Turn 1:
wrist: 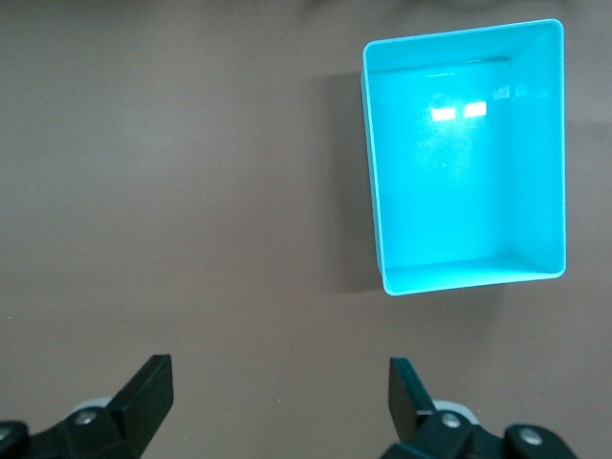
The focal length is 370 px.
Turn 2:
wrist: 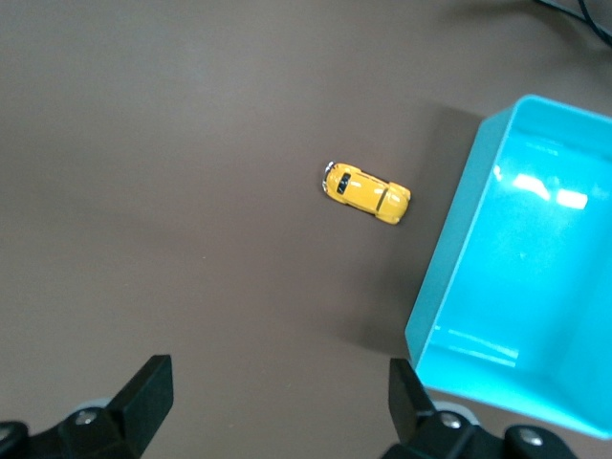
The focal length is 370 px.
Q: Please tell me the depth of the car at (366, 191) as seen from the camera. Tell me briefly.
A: Its depth is about 44 cm.
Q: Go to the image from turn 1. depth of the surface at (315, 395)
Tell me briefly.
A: Somewhere near 62 cm.
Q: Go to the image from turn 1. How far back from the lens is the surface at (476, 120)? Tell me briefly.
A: I'd estimate 55 cm.
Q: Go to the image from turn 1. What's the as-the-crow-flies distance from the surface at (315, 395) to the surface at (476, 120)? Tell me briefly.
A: About 51 cm, straight-line.
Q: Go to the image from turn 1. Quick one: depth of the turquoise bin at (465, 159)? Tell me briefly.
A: It's about 56 cm away.
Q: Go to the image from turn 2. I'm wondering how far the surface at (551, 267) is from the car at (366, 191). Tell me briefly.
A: Estimated: 27 cm.
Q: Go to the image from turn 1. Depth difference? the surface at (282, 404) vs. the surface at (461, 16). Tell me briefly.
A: Depth difference is 10 cm.
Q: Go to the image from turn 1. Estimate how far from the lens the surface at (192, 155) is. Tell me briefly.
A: Roughly 57 cm.
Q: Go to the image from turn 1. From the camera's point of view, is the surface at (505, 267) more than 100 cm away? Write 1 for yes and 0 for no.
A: 0
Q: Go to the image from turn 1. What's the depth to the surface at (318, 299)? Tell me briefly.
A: Around 60 cm.
